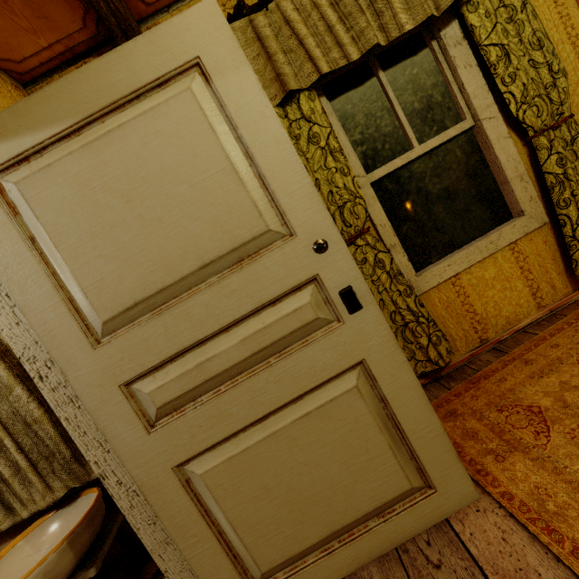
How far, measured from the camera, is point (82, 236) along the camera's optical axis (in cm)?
100

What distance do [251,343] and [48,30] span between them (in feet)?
6.63

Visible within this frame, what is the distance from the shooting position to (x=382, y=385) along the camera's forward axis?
1.10 meters

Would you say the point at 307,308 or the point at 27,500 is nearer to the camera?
the point at 307,308

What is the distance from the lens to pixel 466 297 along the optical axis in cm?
199

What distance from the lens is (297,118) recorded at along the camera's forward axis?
1739 millimetres

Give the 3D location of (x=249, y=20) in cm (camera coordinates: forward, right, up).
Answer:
(163, -23, 151)

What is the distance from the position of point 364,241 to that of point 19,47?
218 centimetres

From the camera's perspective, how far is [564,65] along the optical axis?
75.4 inches

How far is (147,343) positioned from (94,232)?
16.8 inches

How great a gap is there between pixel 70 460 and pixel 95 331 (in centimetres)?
137

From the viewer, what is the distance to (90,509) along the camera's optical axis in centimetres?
162

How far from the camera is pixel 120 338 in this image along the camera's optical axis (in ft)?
3.39

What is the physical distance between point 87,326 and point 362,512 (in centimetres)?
126

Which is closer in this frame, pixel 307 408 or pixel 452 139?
pixel 307 408

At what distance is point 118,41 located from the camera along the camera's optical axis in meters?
1.68

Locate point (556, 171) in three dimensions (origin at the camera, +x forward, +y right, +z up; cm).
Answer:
(185, 171, 75)

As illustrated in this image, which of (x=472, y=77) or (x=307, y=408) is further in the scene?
(x=472, y=77)

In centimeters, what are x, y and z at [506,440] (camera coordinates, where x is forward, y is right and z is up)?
(134, 100, -70)

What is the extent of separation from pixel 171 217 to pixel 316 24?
1519mm

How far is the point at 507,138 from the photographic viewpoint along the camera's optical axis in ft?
6.24
